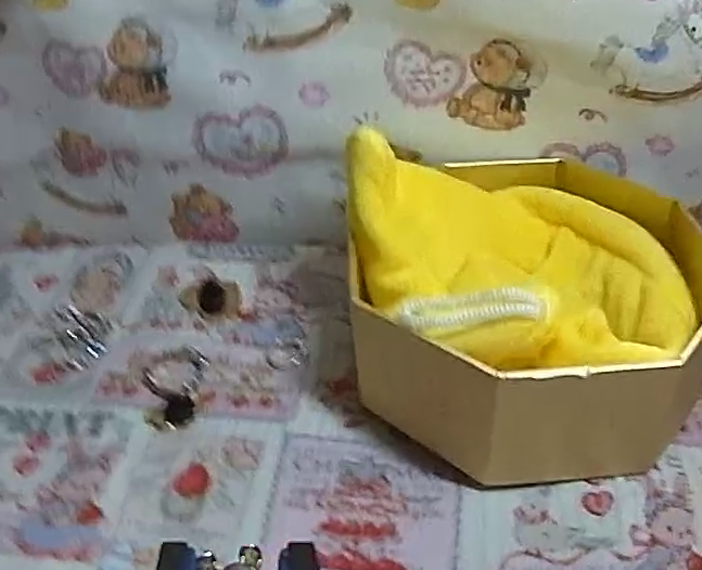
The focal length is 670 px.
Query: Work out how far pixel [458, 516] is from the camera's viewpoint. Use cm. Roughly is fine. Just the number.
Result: 17
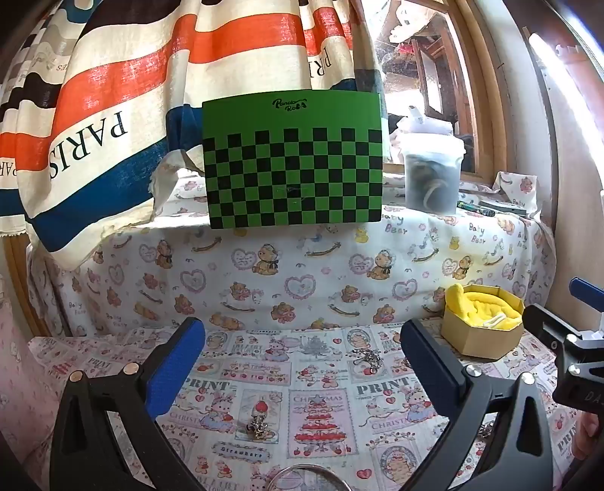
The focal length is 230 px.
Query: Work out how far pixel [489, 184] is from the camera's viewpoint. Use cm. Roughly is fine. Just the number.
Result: 37
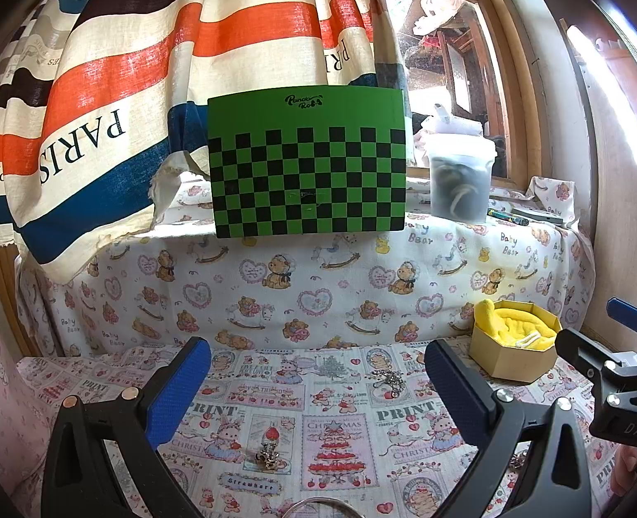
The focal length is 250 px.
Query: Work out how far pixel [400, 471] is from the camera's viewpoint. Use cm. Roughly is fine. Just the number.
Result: 13
